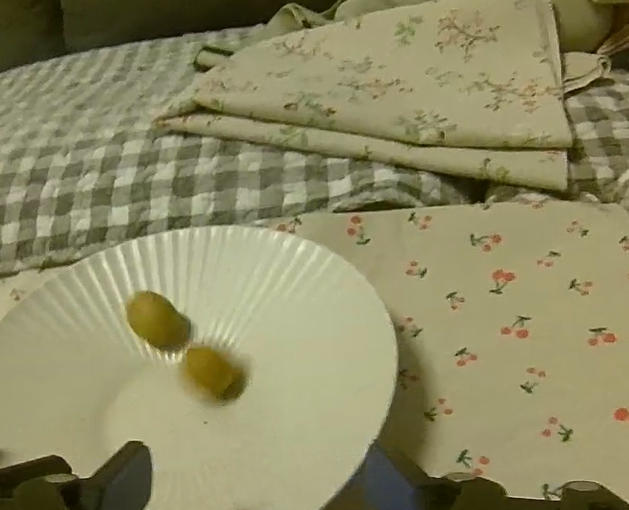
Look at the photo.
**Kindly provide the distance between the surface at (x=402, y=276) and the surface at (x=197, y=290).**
11.5 cm.

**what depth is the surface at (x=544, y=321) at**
26.5 cm.

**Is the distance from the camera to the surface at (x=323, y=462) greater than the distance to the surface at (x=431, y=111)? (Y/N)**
N.

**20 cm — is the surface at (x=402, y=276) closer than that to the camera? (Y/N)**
N.

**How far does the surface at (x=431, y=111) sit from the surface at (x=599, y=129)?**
12.8 cm.

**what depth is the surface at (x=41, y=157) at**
42.3 cm.

